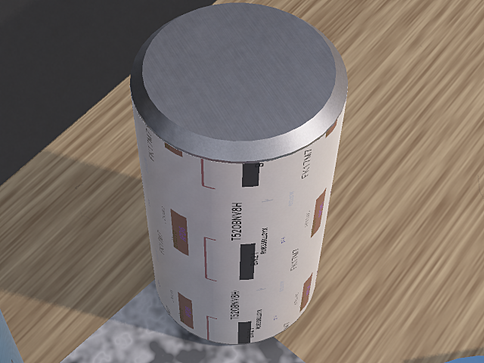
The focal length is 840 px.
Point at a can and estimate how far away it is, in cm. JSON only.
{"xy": [237, 165], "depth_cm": 23.6}
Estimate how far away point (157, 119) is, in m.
0.240
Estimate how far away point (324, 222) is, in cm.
29.9
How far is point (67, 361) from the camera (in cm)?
32.4
